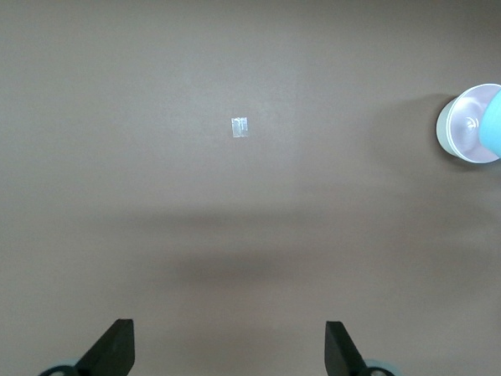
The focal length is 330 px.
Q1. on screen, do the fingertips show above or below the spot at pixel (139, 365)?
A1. above

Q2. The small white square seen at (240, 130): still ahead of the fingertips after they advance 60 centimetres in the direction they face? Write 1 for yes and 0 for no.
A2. 0

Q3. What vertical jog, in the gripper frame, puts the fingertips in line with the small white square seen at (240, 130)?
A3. up 14.8 centimetres

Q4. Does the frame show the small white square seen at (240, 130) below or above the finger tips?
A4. above

